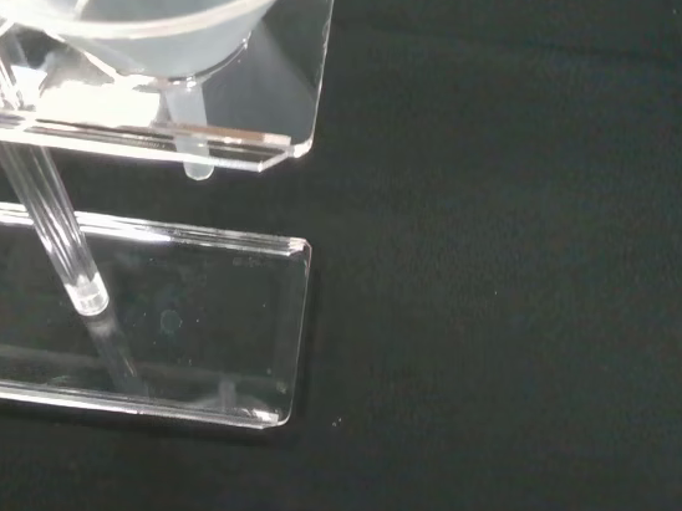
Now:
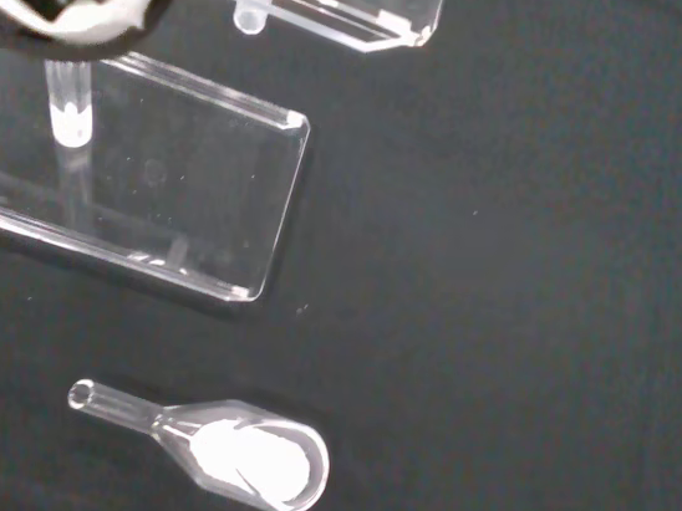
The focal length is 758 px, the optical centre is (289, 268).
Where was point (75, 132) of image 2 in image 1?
[92, 301]
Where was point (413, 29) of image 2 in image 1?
[294, 142]
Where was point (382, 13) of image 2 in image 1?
[266, 136]
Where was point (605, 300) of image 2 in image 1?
[651, 352]
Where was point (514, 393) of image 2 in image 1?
[575, 468]
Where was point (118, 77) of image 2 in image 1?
[125, 244]
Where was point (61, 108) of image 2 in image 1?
[73, 283]
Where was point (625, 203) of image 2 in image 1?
[648, 250]
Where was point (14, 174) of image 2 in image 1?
[45, 351]
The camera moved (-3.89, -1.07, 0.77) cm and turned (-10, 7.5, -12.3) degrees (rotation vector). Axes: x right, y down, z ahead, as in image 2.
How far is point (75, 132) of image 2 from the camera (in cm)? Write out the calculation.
Match in image 1: (92, 301)
Lens distortion: small
Without the rotation = (92, 301) rotated by (10, -7.5, 12.3) degrees = (-9, 111)
Shift in x = -9 - 75 = -84 px
Pixels from centre = -9 - 289 = -298 px
Depth = (focal length · move right - pixels from centre · move ahead) / shift = (758 · (-3.89) - (-298) · 0.77) / (-84) = (-2948.62 - (-229.46)) / (-84) = -2719.16 / (-84) = 32.4 cm
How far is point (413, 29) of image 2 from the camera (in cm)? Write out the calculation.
Match in image 1: (294, 142)
Lens distortion: small
Without the rotation = (294, 142) rotated by (10, -7.5, 12.3) degrees = (236, -6)
Shift in x = 236 - 413 = -177 px
Pixels from centre = 236 - 289 = -53 px
Depth = (focal length · move right - pixels from centre · move ahead) / shift = (758 · (-3.89) - (-53) · 0.77) / (-177) = (-2948.62 - (-40.81)) / (-177) = -2907.81 / (-177) = 16.4 cm
